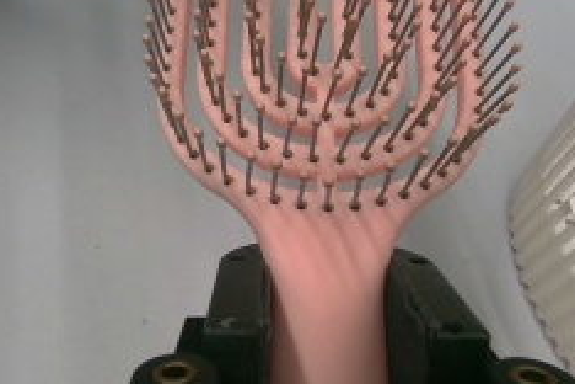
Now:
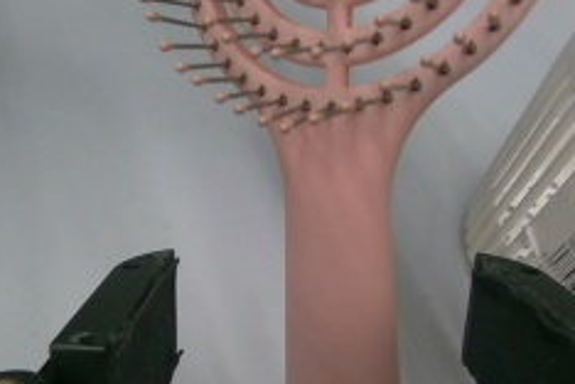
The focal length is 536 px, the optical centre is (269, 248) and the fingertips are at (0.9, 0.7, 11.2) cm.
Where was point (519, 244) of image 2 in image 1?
[562, 214]
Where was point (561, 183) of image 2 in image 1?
out of view
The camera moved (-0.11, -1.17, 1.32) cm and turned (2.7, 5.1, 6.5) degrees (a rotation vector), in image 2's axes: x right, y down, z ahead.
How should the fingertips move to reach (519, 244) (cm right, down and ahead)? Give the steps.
Match in image 1: (562, 214)
Lens distortion: small
With the camera's turn undone = (562, 214) rotated by (-2.7, -5.1, -6.5) degrees = (498, 211)
Shift in y = 211 - 244 = -33 px
Pixels from centre = 211 - 248 = -37 px
Depth = (focal length × move down - pixels from centre × move ahead) / shift = (536 × (-1.17) - (-37) × 1.32) / (-33) = (-627.12 - (-48.84)) / (-33) = -578.28 / (-33) = 17.5 cm
Right of the camera = (x - centre x) × depth / focal length = (519 - 269) × 17.5 / 536 = 8.2 cm
Down from the camera = (y - centre y) × depth / focal length = (244 - 248) × 17.5 / 536 = -0.1 cm
From the fingertips = (right, down, depth) - fingertips = (8.2, -0.1, 17.5) - (0.9, 0.7, 11.2) = (7.3, -0.8, 6.3) cm
Between the fingers? no
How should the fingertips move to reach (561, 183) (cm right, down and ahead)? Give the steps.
Match in image 1: out of view, so can't triangulate
Estimated depth ≈ 15.2 cm
Right of the camera = (x - centre x) × depth / focal length = (561 - 269) × 15.2 / 536 = 8.3 cm
Down from the camera = (y - centre y) × depth / focal length = (183 - 248) × 15.2 / 536 = -1.8 cm
From the fingertips = (right, down, depth) - fingertips = (8.3, -1.8, 15.2) - (0.9, 0.7, 11.2) = (7.4, -2.5, 4.0) cm
Between the fingers? no
